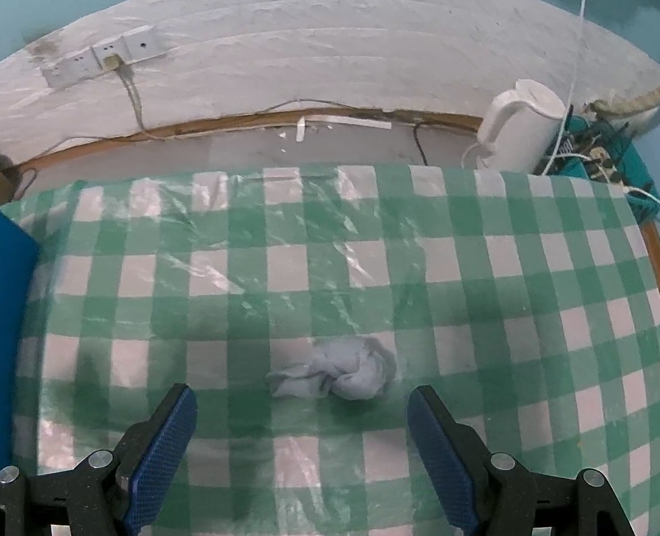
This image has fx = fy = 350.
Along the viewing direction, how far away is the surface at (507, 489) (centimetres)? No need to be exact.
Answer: Maybe 6 centimetres.
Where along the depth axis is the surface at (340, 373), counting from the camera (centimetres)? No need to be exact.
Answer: Roughly 20 centimetres from the viewpoint.
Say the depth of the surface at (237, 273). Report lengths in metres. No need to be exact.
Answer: Depth: 0.25 metres.
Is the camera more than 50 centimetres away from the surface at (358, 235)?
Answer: No.
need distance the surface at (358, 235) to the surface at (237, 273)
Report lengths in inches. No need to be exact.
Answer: Approximately 4 inches.
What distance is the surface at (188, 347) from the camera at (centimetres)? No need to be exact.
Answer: 23 centimetres.
